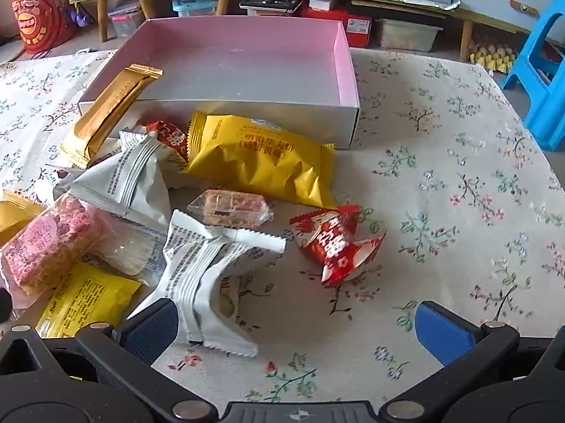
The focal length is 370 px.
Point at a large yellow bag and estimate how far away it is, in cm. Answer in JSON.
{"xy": [260, 158], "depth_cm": 25.1}
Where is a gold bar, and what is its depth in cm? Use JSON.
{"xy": [112, 109], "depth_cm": 25.5}
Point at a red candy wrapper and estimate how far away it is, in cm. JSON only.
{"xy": [338, 244], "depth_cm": 21.5}
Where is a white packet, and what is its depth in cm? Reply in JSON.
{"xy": [206, 286], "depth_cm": 17.9}
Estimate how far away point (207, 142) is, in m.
0.243
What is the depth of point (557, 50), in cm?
103.3
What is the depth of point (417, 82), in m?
0.414
